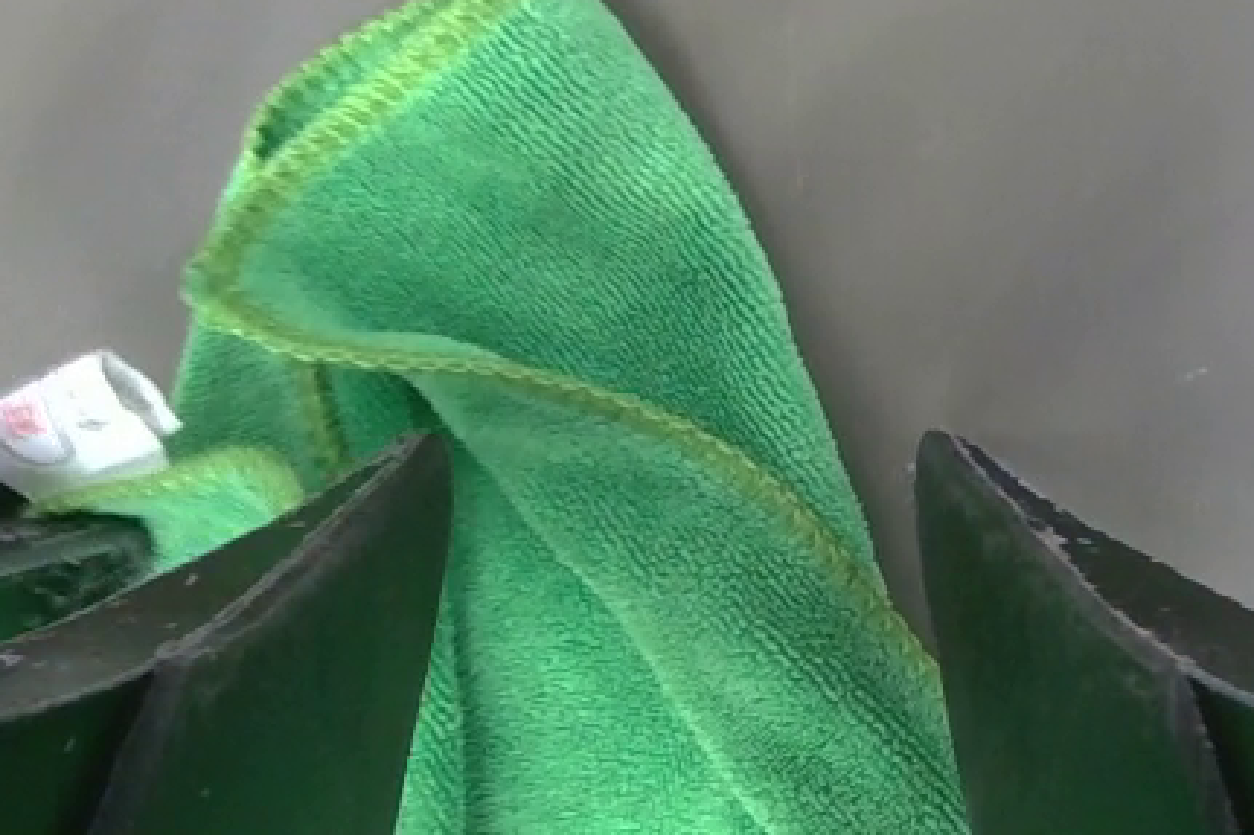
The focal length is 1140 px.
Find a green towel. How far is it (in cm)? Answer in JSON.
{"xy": [682, 781], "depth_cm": 16.3}
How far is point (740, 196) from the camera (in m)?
0.16
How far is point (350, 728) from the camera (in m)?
0.11
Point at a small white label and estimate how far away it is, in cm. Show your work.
Position in the image: (91, 423)
Edge pixels: (44, 377), (96, 481)
Size in pixels = √((96 - 44)² + (481 - 377)²) = 116 px
True size ≈ 1.6 cm
Distance from the camera = focal length · true size / size in pixels = 1140 · 1.6 / 116 = 15.7 cm
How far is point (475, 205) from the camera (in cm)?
15.1
